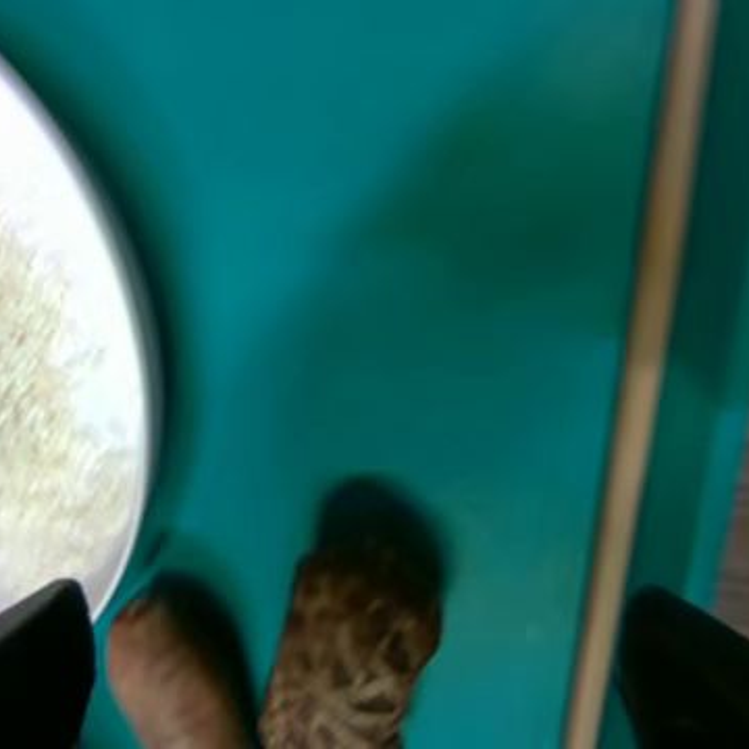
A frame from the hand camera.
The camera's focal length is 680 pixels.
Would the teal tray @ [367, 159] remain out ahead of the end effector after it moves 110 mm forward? no
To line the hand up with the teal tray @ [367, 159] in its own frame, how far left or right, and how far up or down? right 2 mm / up 53 mm
